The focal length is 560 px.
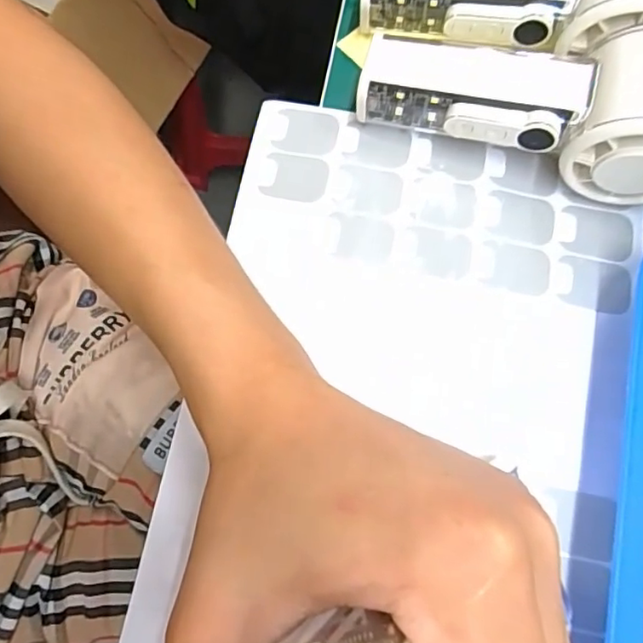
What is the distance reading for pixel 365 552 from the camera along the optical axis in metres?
0.114

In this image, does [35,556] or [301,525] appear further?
[35,556]

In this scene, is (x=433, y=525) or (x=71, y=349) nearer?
(x=433, y=525)

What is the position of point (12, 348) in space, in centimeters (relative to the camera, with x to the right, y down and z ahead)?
(-20.2, 1.8, 35.7)

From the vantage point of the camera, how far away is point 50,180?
19.7 cm

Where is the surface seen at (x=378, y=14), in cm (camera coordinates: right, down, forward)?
(2.9, -15.8, 28.8)

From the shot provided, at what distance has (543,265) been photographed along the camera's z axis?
0.270 meters

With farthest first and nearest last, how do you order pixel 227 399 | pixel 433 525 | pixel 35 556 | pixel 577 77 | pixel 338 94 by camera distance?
pixel 35 556, pixel 338 94, pixel 577 77, pixel 227 399, pixel 433 525

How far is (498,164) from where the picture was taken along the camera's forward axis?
0.912 feet

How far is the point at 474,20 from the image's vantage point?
275 mm

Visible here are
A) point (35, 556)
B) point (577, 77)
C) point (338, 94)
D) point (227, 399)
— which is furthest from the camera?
point (35, 556)

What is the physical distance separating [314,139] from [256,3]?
14.51 inches

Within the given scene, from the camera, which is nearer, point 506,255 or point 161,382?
point 506,255

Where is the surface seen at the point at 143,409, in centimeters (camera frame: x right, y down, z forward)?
(-10.9, 5.3, 34.0)

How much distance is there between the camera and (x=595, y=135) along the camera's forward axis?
0.238 metres

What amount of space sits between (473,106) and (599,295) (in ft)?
0.340

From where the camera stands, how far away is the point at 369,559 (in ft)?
0.373

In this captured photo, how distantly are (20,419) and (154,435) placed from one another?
3.72 inches

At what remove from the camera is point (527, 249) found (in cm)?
27.1

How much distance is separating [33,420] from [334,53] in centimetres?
28.7

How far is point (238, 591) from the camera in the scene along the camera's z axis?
118 mm

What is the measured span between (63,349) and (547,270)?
0.292m
